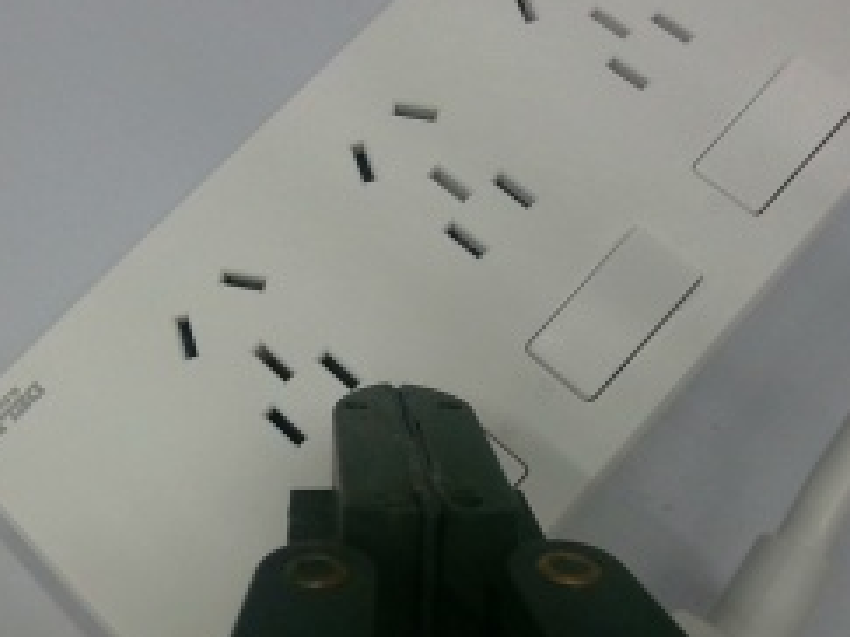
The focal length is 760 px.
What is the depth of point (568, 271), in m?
0.13
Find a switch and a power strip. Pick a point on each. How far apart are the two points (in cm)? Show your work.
Switch: at (641, 285), depth ≈ 12.4 cm
Power strip: at (505, 218), depth ≈ 12.9 cm
Gap in the image plane ≈ 2.4 cm
Depth gap = 12.9 - 12.4 = 0.5 cm
Total distance = sqrt(gap in the image plane^2 + depth gap^2) = sqrt(2.4^2 + 0.5^2) = 2.5 cm
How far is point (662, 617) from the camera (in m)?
0.07
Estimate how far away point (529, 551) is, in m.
0.07
